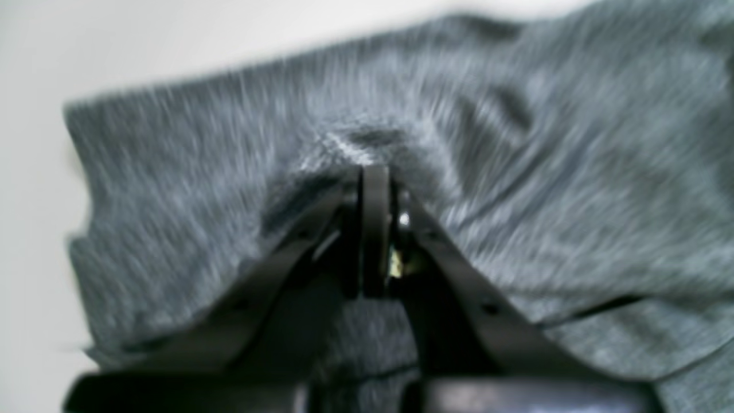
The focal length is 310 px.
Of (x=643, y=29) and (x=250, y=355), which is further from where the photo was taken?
(x=643, y=29)

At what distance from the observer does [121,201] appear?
5.86 inches

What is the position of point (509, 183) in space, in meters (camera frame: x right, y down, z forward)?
(0.057, -0.011, 0.131)

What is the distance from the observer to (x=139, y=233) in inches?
5.75

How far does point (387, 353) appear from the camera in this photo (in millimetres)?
129

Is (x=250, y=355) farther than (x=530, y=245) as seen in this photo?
No

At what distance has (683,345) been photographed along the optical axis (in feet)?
0.375

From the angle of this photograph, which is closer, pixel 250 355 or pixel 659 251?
pixel 250 355

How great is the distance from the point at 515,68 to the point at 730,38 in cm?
8.9

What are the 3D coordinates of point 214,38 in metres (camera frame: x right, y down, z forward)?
(-0.081, -0.087, 0.157)

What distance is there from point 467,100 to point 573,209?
64 millimetres

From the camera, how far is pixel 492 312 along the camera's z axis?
0.062 meters

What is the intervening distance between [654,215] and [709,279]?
0.097ft

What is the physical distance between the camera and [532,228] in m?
0.129

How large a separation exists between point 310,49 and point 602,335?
17.7cm

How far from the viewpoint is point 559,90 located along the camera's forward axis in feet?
0.441

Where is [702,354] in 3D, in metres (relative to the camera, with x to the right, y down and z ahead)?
(0.122, 0.054, 0.113)

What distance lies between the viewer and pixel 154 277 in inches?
5.72

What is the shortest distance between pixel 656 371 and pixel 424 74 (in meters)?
0.150

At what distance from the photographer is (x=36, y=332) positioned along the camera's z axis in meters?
0.151

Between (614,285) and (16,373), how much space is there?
27.8cm
